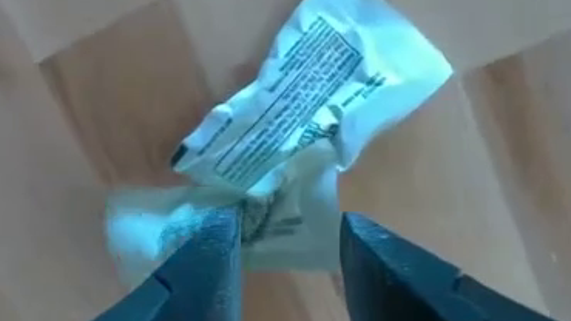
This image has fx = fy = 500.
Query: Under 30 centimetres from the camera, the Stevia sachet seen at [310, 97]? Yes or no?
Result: Yes.
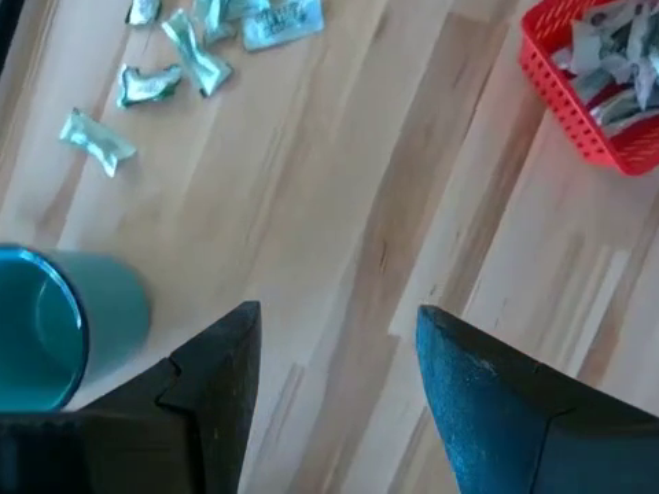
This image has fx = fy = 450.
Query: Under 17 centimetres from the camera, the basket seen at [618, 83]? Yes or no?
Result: No.
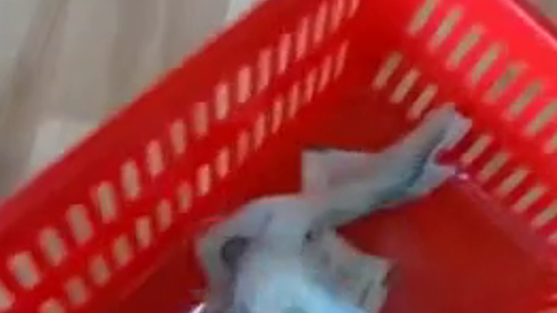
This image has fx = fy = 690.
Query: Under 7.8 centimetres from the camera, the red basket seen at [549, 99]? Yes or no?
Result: No.
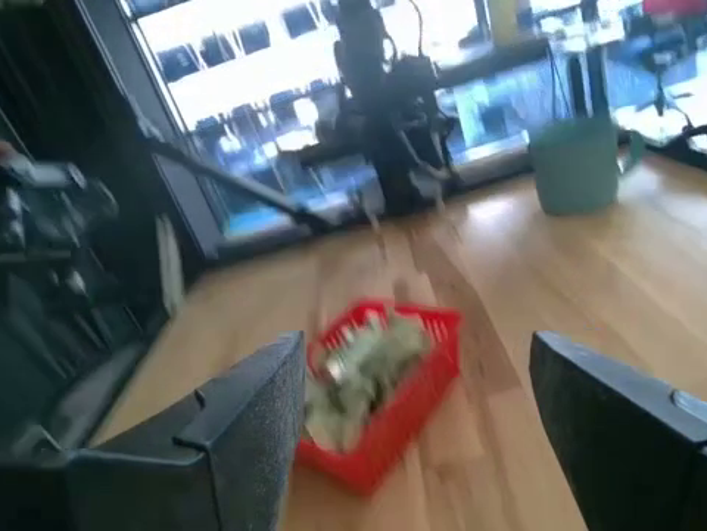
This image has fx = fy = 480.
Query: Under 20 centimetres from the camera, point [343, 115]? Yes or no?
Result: No.
